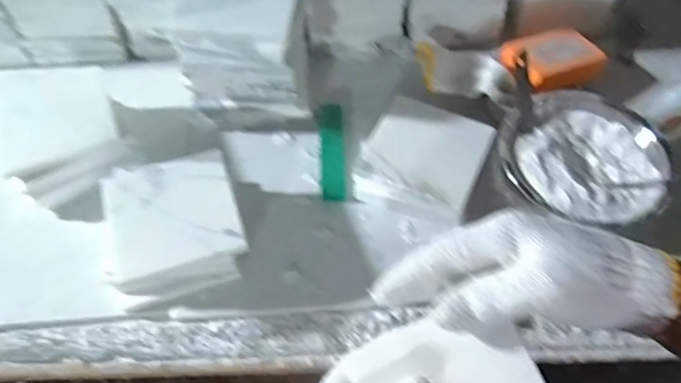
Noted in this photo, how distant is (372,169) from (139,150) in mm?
220

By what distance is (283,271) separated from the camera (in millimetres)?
458

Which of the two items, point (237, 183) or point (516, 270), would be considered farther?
point (237, 183)

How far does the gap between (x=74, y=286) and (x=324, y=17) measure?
0.355 m

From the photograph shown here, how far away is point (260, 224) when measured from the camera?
1.587ft

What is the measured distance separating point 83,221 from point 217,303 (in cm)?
15.2

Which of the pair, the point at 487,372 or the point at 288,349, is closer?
the point at 487,372

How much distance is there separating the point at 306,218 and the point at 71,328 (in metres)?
0.218

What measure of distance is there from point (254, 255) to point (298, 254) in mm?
38

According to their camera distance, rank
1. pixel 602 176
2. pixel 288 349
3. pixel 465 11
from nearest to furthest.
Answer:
1. pixel 288 349
2. pixel 602 176
3. pixel 465 11

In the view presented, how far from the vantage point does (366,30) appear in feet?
1.900

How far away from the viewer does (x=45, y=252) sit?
1.545 feet

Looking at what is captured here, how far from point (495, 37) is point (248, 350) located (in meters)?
0.427

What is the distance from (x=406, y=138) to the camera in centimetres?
48.9

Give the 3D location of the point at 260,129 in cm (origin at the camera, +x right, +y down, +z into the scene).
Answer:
(-8.3, -6.4, 54.1)

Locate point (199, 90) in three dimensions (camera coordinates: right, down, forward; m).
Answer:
(-0.134, -0.096, 0.500)

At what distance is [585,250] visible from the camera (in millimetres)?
294

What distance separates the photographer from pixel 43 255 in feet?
1.543

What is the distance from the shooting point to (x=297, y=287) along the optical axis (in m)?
0.452

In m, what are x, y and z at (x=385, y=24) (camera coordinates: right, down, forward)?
(0.049, -0.184, 0.579)

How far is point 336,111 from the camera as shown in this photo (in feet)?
1.799

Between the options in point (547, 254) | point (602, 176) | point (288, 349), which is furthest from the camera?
point (602, 176)

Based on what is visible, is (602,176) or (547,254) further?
(602,176)
